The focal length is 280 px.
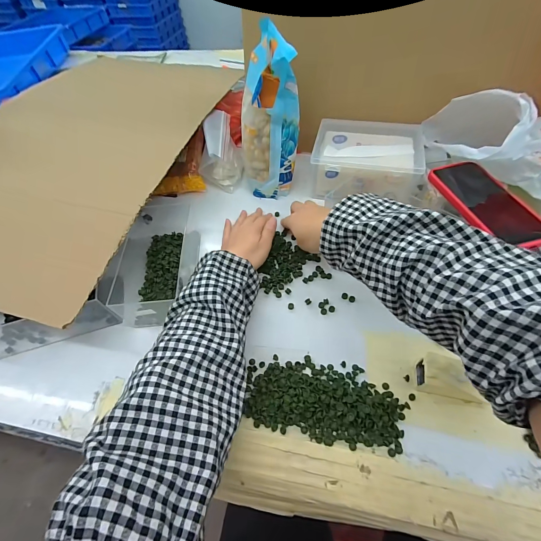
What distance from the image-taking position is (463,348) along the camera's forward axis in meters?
0.204

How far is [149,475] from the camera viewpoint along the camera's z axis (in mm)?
199

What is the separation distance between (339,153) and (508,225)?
432mm

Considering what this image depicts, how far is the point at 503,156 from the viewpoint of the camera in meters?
0.384

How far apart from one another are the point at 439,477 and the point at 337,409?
0.115m

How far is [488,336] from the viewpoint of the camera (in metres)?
0.190

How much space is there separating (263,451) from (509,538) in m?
0.240

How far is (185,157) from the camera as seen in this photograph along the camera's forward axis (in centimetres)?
56.1

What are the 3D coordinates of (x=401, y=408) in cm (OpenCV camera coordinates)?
(15.0, 15.8, 32.4)

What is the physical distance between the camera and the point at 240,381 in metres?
0.291

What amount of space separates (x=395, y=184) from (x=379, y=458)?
1.283 feet

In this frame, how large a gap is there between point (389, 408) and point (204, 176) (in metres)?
0.497

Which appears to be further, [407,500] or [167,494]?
[407,500]

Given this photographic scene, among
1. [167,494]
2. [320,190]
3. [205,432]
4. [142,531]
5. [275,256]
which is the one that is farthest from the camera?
[320,190]

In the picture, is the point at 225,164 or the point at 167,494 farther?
the point at 225,164

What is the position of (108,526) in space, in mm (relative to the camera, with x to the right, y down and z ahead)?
(-96, 152, 168)

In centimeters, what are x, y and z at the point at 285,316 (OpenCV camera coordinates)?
(2.2, 6.7, 40.3)

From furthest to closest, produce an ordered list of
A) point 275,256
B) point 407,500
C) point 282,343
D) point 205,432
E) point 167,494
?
point 275,256 > point 282,343 > point 407,500 > point 205,432 > point 167,494

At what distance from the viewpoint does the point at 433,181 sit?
43.1cm

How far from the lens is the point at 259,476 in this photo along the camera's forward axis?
0.297 metres

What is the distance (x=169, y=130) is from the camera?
27.10 inches

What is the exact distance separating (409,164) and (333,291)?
0.797 feet

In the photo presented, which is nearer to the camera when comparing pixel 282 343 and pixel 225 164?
pixel 282 343
